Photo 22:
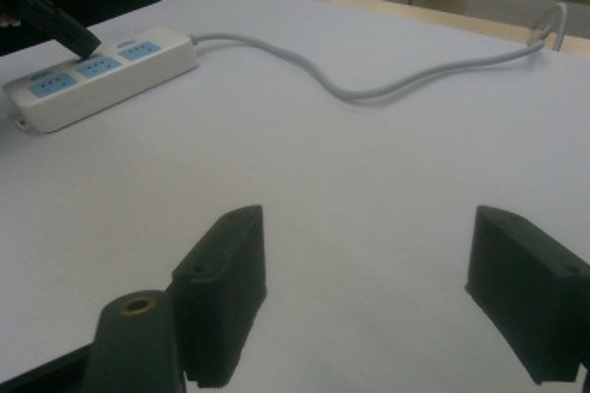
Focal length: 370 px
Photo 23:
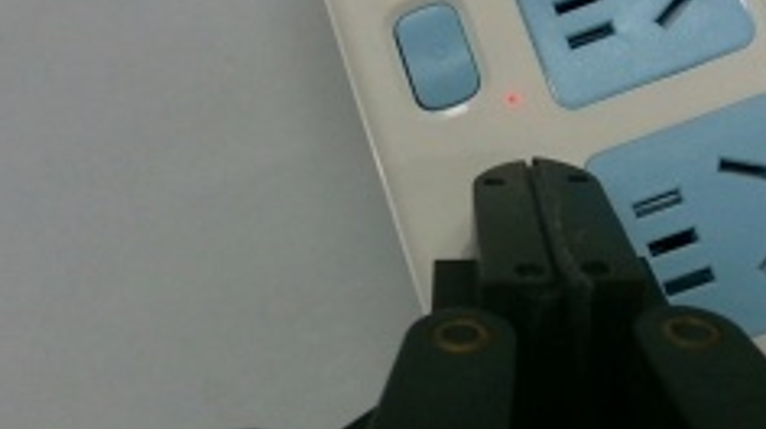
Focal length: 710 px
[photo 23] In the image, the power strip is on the right.
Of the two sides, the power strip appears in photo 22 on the left.
